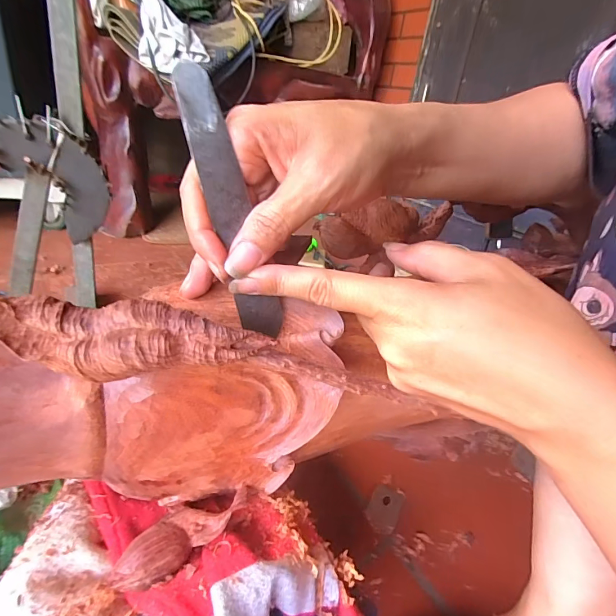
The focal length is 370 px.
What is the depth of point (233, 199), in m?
0.176
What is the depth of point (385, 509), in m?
0.425
